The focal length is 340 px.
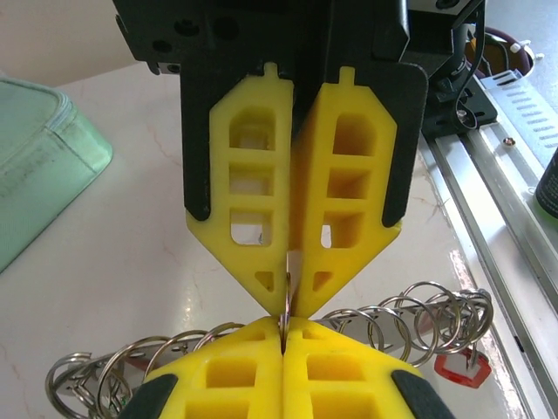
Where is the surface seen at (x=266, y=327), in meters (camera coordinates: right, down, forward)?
(-0.003, 0.029, 0.084)

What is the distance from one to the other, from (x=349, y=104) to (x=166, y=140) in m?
0.413

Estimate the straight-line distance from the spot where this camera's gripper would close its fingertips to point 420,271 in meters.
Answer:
0.204

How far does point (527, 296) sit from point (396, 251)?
0.305ft

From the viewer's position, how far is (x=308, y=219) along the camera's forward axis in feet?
0.272

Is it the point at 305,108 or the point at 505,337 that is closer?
the point at 305,108

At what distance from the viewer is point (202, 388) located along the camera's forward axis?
60 mm

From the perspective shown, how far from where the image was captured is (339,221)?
9.1cm

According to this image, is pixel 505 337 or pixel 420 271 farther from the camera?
pixel 420 271

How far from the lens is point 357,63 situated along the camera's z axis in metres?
0.076

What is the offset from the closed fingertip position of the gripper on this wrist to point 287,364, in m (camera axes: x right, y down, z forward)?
(0.000, -0.005, -0.027)

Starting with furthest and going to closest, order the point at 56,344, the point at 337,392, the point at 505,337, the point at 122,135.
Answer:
1. the point at 122,135
2. the point at 56,344
3. the point at 505,337
4. the point at 337,392

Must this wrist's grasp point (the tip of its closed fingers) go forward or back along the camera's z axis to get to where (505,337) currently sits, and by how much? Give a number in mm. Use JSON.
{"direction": "forward", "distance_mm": 133}

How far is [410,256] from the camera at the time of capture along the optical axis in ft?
0.903

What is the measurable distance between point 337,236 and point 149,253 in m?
0.293

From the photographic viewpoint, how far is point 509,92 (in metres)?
0.351

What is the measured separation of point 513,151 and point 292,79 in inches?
12.25

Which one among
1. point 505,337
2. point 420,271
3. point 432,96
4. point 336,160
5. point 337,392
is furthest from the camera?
point 432,96

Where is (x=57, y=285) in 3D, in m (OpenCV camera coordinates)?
(-0.229, 0.078, 0.350)

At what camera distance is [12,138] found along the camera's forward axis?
37.4 cm

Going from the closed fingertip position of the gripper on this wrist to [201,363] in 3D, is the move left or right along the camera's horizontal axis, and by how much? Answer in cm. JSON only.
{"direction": "left", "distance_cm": 1.7}

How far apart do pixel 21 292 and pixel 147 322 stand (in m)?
0.166

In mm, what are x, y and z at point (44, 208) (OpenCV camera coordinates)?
(-272, -1, 394)

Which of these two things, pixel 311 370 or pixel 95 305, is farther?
pixel 95 305

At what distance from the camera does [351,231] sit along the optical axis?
0.088 m

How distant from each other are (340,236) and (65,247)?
38.6 centimetres

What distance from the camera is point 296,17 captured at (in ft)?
0.258
